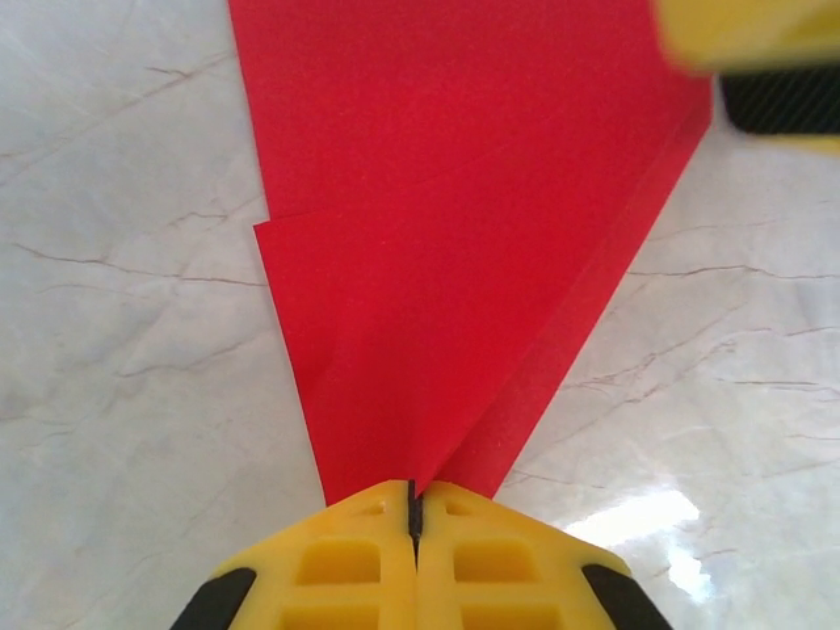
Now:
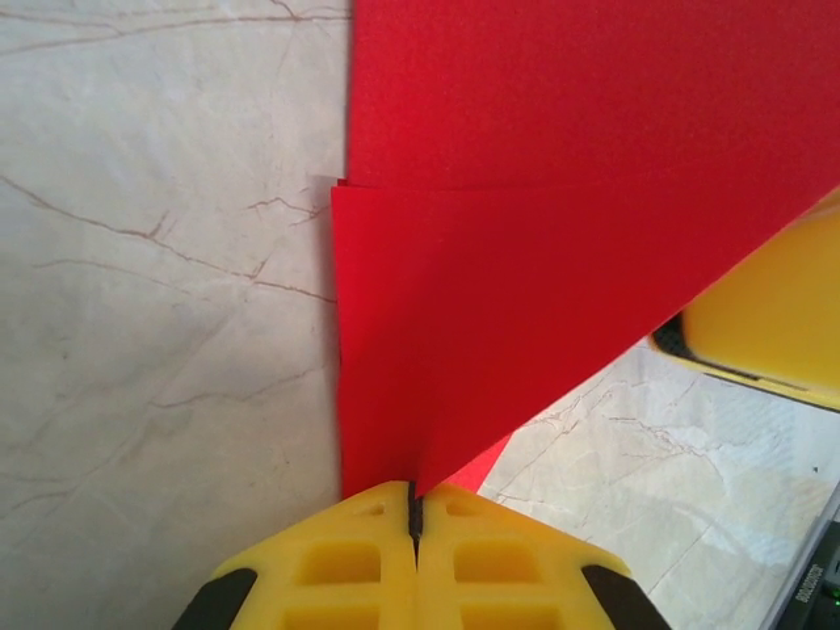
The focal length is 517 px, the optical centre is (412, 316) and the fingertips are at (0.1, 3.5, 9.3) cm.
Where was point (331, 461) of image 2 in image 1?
[273, 421]
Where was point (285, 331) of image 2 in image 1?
[212, 314]
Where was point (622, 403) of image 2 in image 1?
[767, 360]
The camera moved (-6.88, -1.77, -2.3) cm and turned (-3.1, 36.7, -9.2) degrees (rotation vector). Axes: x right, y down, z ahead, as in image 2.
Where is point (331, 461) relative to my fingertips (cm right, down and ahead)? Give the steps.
Match in image 1: (273, 421)
Lens distortion: small
Corrected for the turn = (273, 421) rotated by (3.1, -36.7, 9.2) degrees = (-264, 368)
Parallax in x = -264 − 331 = -595 px
Pixels from centre = -264 − 412 = -676 px
Depth = (focal length × move right − pixels from centre × move ahead) ÷ parallax = (517 × (-6.88) − (-676) × (-2.3)) ÷ (-595) = (-3556.96 − 1554.8) ÷ (-595) = -5111.76 ÷ (-595) = 8.6 cm
Right of the camera = (x − centre x) × depth ÷ focal length = (331 − 412) × 8.6 ÷ 517 = -1.3 cm
Down from the camera = (y − centre y) × depth ÷ focal length = (461 − 316) × 8.6 ÷ 517 = 2.4 cm
Offset = (right, down, depth) − fingertips = (-1.3, 2.4, 8.6) − (0.1, 3.5, 9.3) = (-1.4, -1.1, -0.7) cm
If I closed now, would that point be between the fingertips? maybe
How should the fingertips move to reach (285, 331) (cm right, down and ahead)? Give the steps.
Match in image 1: (212, 314)
Lens distortion: small
Corrected for the turn = (212, 314) rotated by (3.1, -36.7, 9.2) degrees = (-401, 175)
Parallax in x = -401 − 285 = -686 px
Pixels from centre = -401 − 412 = -813 px
Depth = (focal length × move right − pixels from centre × move ahead) ÷ parallax = (517 × (-6.88) − (-813) × (-2.3)) ÷ (-686) = (-3556.96 − 1869.9) ÷ (-686) = -5426.86 ÷ (-686) = 7.9 cm
Right of the camera = (x − centre x) × depth ÷ focal length = (285 − 412) × 7.9 ÷ 517 = -1.9 cm
Down from the camera = (y − centre y) × depth ÷ focal length = (331 − 316) × 7.9 ÷ 517 = 0.2 cm
Offset = (right, down, depth) − fingertips = (-1.9, 0.2, 7.9) − (0.1, 3.5, 9.3) = (-2.0, -3.3, -1.4) cm
If I closed now, would that point be between the fingertips? no
